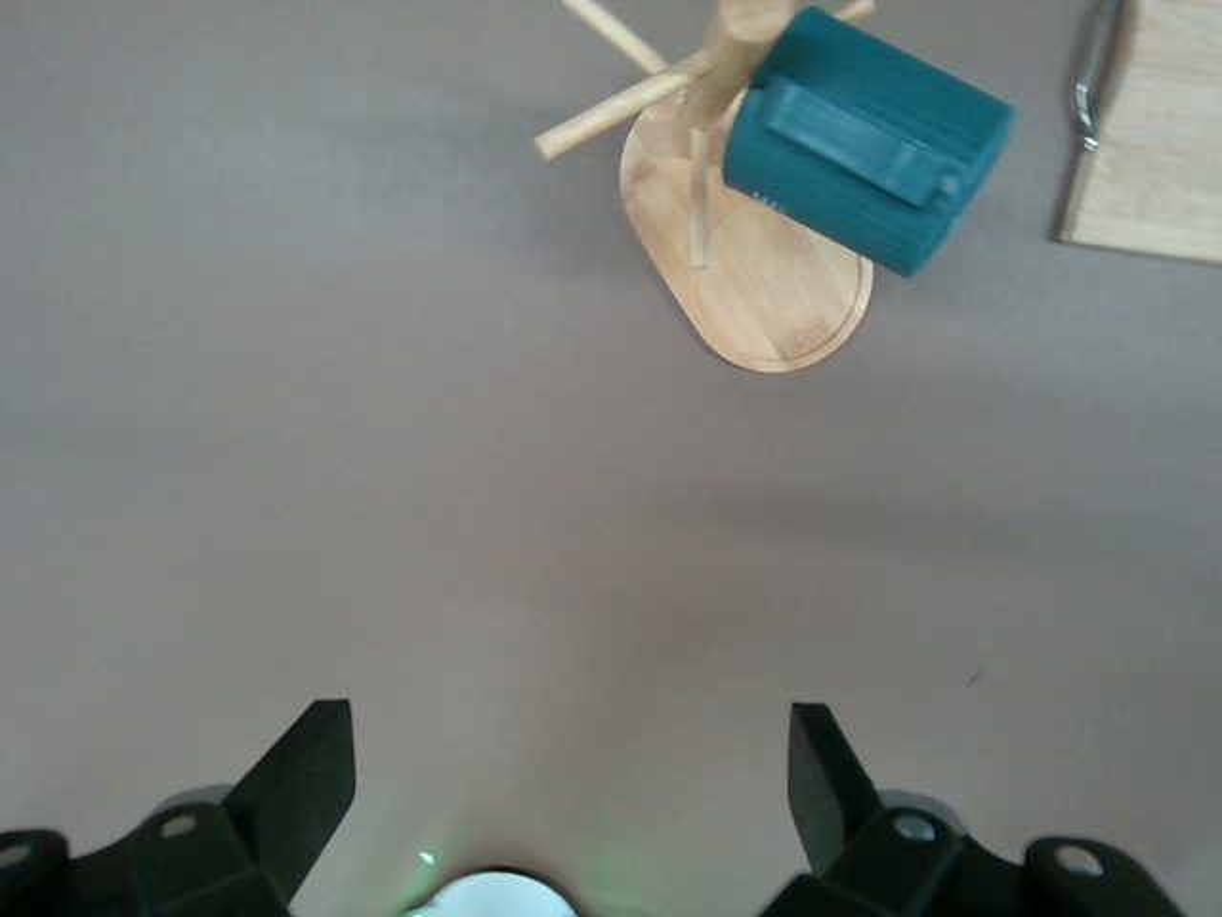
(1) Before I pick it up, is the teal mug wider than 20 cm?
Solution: Nope
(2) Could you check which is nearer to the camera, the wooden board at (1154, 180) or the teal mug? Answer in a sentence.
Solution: The nearer one is the teal mug.
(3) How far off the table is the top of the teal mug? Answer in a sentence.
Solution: Its top is 26.6 cm up.
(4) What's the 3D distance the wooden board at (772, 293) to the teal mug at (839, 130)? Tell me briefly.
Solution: 26.1 cm or so.
